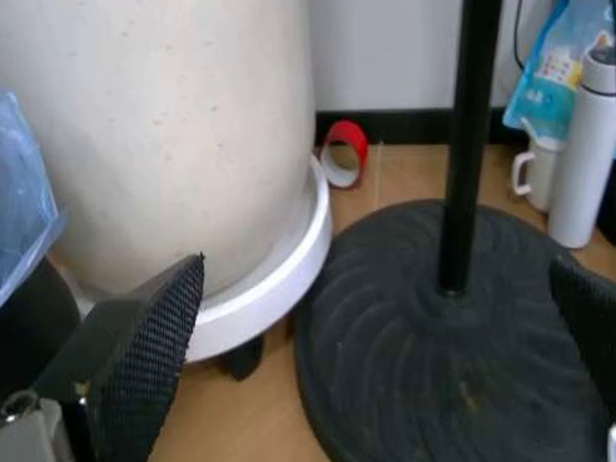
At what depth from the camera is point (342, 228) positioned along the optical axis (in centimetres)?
70.7

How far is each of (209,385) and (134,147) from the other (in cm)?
28.3

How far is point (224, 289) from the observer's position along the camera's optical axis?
0.48 metres

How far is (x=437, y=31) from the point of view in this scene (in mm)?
782

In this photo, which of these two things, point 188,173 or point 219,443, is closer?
point 188,173

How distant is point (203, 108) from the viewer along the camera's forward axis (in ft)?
1.20

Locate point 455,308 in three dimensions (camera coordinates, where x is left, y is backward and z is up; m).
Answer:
(-0.186, -0.500, -0.073)

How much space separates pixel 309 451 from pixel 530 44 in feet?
2.27

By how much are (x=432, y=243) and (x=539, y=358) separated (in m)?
0.19

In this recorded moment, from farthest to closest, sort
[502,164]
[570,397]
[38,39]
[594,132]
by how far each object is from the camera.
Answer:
[502,164] → [594,132] → [570,397] → [38,39]

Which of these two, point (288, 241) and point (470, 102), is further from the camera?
point (288, 241)

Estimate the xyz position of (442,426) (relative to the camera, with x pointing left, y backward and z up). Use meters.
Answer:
(-0.143, -0.416, -0.155)

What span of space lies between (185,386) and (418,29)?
2.068 feet

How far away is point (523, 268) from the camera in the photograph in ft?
1.77

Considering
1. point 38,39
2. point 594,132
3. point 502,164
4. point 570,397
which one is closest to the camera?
point 38,39

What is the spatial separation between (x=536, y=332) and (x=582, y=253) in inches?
8.96

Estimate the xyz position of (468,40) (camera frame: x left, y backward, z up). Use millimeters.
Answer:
(-150, -376, 132)

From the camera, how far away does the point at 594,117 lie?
1.812 feet

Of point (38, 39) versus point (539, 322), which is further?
point (539, 322)

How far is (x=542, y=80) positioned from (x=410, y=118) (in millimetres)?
263

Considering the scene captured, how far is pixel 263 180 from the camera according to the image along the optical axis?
1.391ft

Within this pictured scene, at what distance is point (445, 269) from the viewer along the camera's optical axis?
1.631 ft

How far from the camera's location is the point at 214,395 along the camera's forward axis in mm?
544
